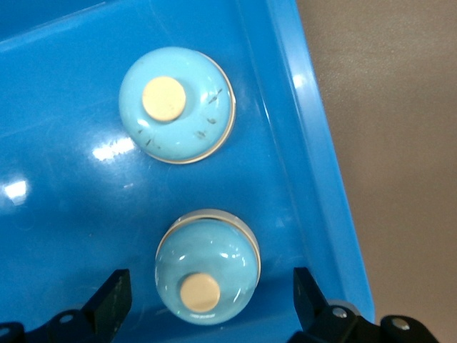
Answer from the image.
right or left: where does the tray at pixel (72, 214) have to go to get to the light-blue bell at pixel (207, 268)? right
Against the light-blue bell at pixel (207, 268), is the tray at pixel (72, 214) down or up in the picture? up
